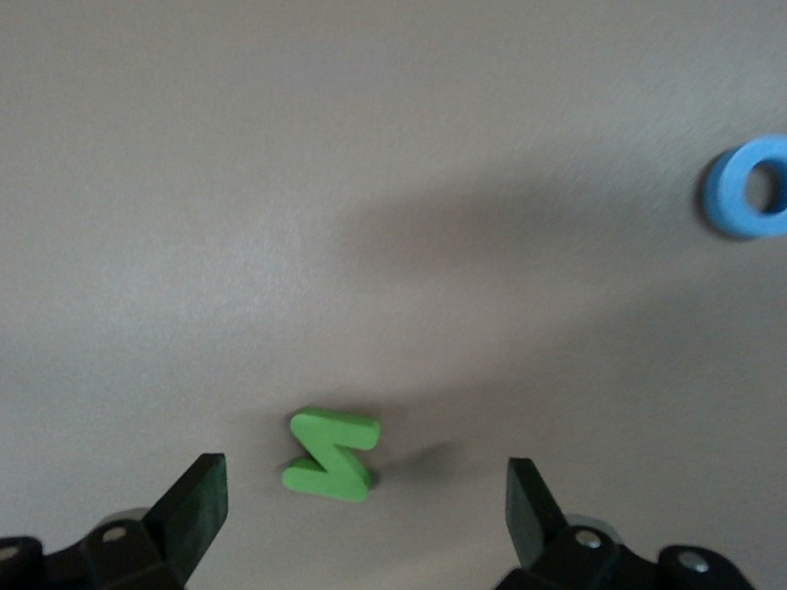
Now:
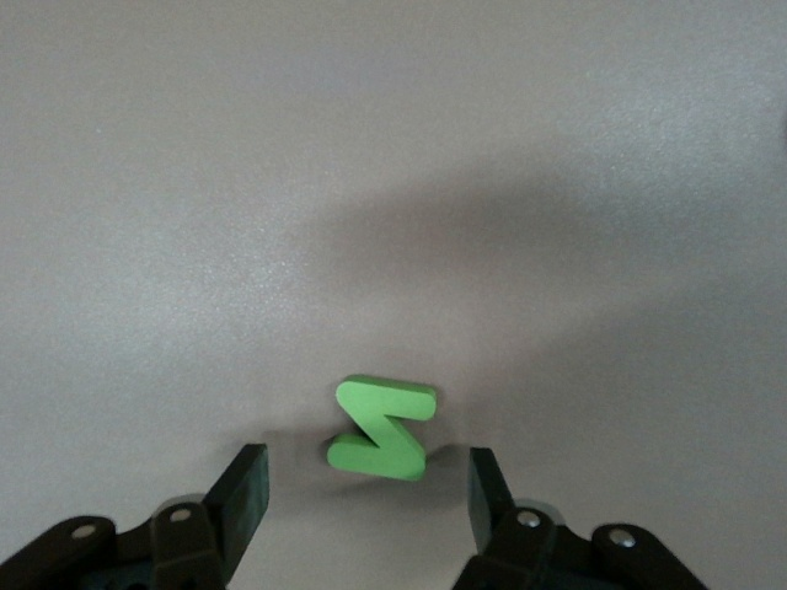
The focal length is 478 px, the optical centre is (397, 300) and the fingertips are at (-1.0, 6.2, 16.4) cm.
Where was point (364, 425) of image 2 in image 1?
[315, 453]
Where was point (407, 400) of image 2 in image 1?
[353, 431]
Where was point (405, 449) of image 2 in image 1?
[350, 474]
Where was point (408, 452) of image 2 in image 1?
[353, 477]
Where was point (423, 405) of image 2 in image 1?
[367, 436]
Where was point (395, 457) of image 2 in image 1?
[341, 481]
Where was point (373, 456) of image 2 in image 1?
[322, 480]
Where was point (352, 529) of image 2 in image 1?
[304, 541]
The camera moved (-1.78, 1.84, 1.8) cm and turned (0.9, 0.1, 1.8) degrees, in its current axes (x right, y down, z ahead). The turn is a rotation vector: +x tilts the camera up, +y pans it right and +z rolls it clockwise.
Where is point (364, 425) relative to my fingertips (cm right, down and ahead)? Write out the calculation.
In image 1: (315, 453)
Lens distortion: small
With the camera's turn undone = (315, 453) rotated by (-0.9, -0.1, -1.8) degrees = (319, 464)
Parallax in x = 319 − 364 = -45 px
Pixels from centre = 319 − 397 = -78 px
Depth = (focal length × move right − pixels from centre × move ahead) / parallax = (478 × (-1.78) − (-78) × 1.8) / (-45) = (-850.84 − (-140.4)) / (-45) = -710.44 / (-45) = 15.8 cm
Right of the camera = (x − centre x) × depth / focal length = (364 − 397) × 15.8 / 478 = -1.1 cm
Down from the camera = (y − centre y) × depth / focal length = (425 − 300) × 15.8 / 478 = 4.1 cm
From the fingertips = (right, down, depth) − fingertips = (-1.1, 4.1, 15.8) − (-1.0, 6.2, 16.4) = (-0.1, -2.1, -0.6) cm
Would closing now pinch that exact spot? no
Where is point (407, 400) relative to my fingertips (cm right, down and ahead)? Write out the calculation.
In image 1: (353, 431)
Lens distortion: small
With the camera's turn undone = (353, 431) rotated by (-0.9, -0.1, -1.8) degrees = (356, 440)
Parallax in x = 356 − 407 = -51 px
Pixels from centre = 356 − 397 = -41 px
Depth = (focal length × move right − pixels from centre × move ahead) / parallax = (478 × (-1.78) − (-41) × 1.8) / (-51) = (-850.84 − (-73.8)) / (-51) = -777.04 / (-51) = 15.2 cm
Right of the camera = (x − centre x) × depth / focal length = (407 − 397) × 15.2 / 478 = 0.3 cm
Down from the camera = (y − centre y) × depth / focal length = (400 − 300) × 15.2 / 478 = 3.2 cm
From the fingertips = (right, down, depth) − fingertips = (0.3, 3.2, 15.2) − (-1.0, 6.2, 16.4) = (1.3, -3.0, -1.2) cm
Would closing now pinch that exact spot? no
